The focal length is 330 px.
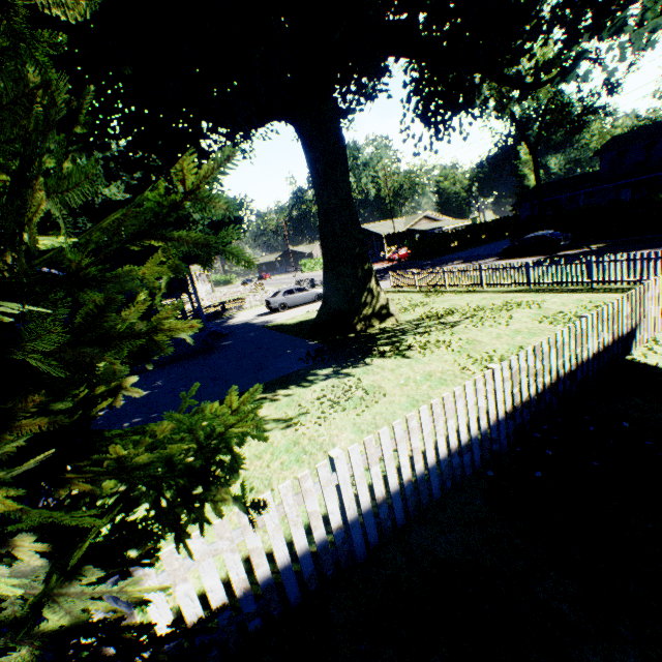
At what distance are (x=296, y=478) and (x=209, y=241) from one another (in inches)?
183

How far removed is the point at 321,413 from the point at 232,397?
492 centimetres

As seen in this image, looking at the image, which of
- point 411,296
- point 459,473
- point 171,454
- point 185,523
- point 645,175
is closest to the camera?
point 171,454

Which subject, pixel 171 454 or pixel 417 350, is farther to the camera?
pixel 417 350

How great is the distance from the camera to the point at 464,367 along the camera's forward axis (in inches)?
345

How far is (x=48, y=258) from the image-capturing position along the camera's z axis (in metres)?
2.46

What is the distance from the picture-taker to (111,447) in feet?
6.05

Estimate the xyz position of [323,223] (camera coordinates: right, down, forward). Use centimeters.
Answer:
(-33, -456, 1411)

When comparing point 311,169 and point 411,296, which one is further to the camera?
point 411,296

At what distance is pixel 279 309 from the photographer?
977 inches

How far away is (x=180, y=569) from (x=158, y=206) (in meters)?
3.08

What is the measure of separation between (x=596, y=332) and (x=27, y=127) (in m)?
8.47

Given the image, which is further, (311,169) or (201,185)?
(311,169)

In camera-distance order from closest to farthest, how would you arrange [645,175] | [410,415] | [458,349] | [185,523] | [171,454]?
[171,454]
[185,523]
[410,415]
[458,349]
[645,175]

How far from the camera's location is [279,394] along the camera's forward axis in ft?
31.6

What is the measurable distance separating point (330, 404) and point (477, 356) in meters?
4.45

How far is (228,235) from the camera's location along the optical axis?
8.40ft

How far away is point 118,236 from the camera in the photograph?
92.5 inches

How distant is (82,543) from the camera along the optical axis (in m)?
2.10

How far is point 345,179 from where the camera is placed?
540 inches

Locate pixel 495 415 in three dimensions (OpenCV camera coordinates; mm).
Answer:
(2599, 1328, 5215)

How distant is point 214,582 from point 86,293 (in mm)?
2830

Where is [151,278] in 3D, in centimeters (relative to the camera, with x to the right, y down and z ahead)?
(-134, -39, 247)
